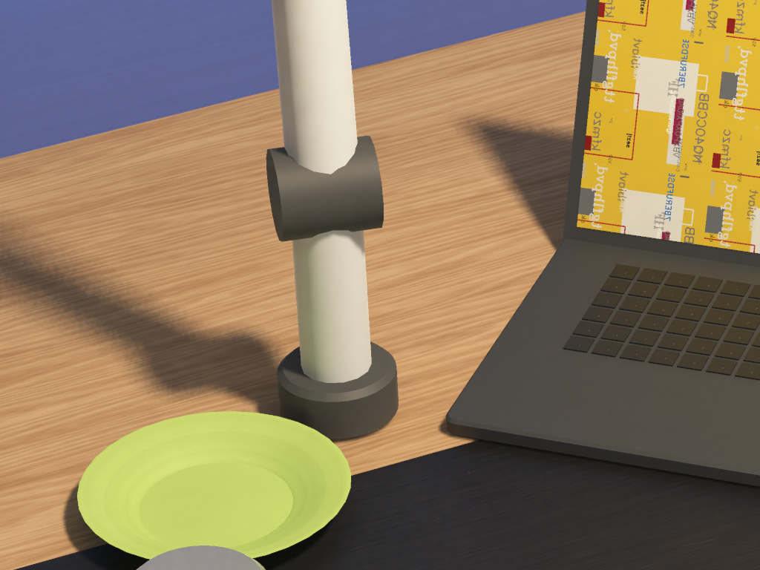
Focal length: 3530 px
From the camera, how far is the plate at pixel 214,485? 7.1 ft
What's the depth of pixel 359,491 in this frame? 7.0 ft
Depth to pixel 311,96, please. 6.9 ft
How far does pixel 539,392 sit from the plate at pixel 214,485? 0.7 ft
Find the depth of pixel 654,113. 7.7 ft
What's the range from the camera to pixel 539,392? 7.3 ft
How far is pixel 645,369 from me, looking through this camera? 7.3 ft
